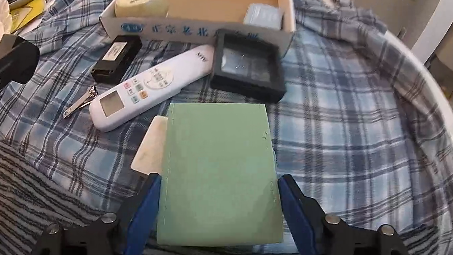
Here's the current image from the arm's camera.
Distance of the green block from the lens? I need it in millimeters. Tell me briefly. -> The green block appears at a camera distance of 109 mm.
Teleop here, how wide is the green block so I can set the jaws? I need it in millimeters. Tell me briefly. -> Width-wise, the green block comes in at 65 mm.
